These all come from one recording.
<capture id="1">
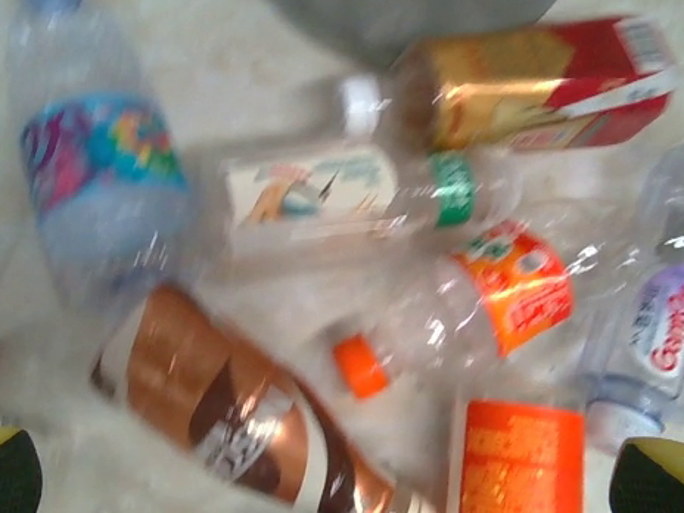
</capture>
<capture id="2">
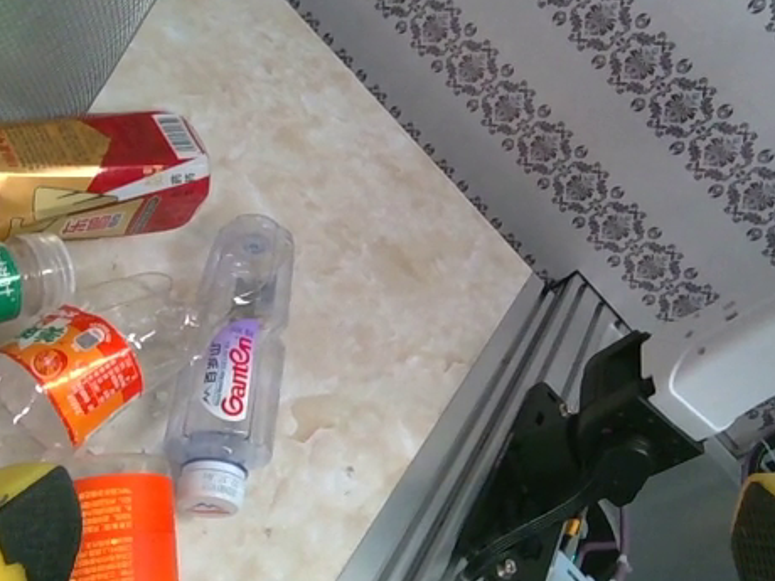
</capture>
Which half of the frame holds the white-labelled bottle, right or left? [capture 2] left
